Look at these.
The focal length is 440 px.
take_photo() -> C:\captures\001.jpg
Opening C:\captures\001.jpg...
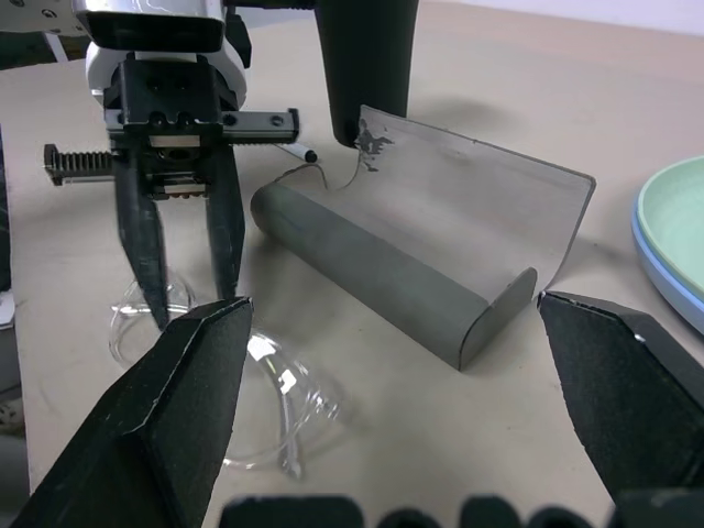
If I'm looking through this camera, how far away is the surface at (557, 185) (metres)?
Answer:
~0.192 m
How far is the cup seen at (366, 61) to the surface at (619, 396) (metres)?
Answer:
~0.250 m
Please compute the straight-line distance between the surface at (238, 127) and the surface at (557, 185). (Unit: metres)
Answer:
~0.141 m
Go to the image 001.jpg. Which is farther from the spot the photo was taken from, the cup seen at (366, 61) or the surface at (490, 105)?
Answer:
the surface at (490, 105)
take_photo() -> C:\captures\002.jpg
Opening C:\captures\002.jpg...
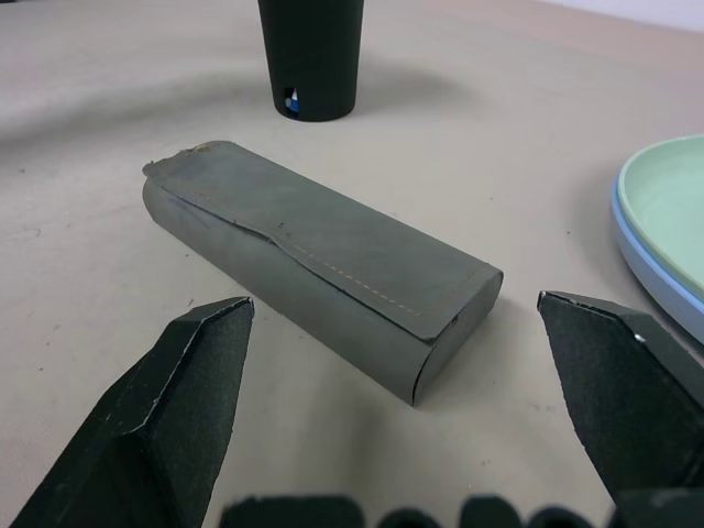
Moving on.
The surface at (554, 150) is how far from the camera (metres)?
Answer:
~0.271 m
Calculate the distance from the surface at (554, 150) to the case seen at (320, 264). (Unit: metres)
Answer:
~0.200 m
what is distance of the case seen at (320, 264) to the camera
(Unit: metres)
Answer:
~0.147 m
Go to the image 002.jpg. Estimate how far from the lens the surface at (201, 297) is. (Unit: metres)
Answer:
~0.181 m
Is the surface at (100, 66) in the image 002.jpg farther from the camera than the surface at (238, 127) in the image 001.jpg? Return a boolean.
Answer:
true
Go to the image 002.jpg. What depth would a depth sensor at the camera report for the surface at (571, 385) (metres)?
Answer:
~0.088 m
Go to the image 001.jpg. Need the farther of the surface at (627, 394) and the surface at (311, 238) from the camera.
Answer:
the surface at (311, 238)
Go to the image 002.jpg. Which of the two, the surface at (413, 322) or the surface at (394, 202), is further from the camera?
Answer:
the surface at (394, 202)
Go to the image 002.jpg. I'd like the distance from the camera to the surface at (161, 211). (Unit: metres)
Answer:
~0.189 m
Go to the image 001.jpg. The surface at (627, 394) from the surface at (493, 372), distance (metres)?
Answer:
~0.112 m
